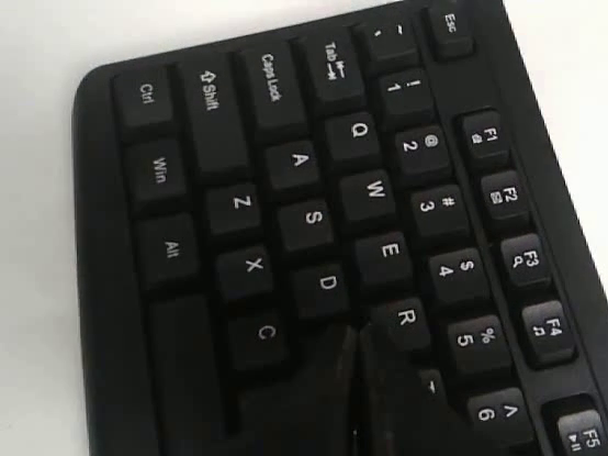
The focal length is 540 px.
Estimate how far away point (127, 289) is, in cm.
15.1
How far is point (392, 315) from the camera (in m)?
0.146
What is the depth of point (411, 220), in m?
0.153
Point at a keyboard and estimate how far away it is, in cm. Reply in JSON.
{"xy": [352, 167], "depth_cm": 15.8}
